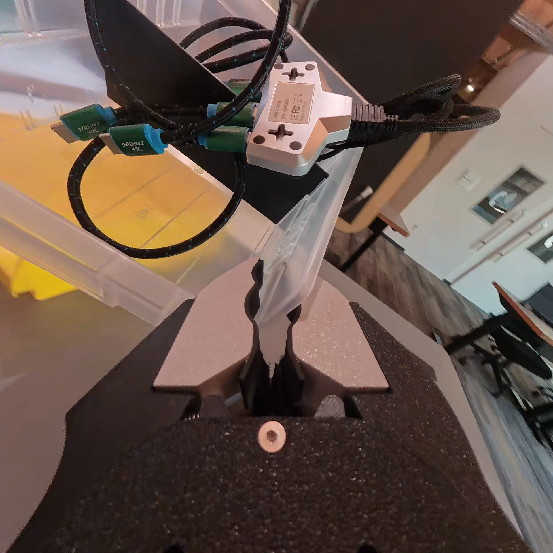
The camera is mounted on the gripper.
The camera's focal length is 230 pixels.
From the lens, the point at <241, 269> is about 115 millimeters away.
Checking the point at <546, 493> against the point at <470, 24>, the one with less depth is the point at <470, 24>.
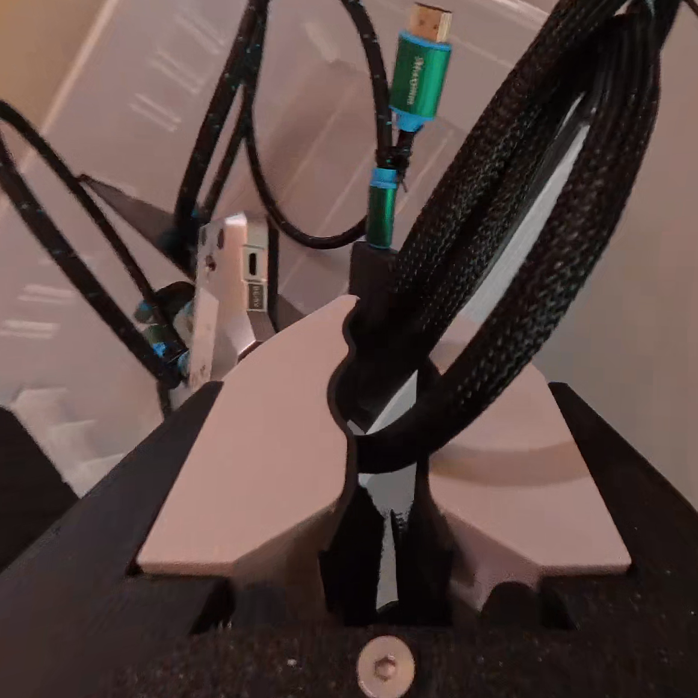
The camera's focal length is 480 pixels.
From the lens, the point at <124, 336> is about 192 millimeters away.
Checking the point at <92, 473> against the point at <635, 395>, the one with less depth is the point at <635, 395>.
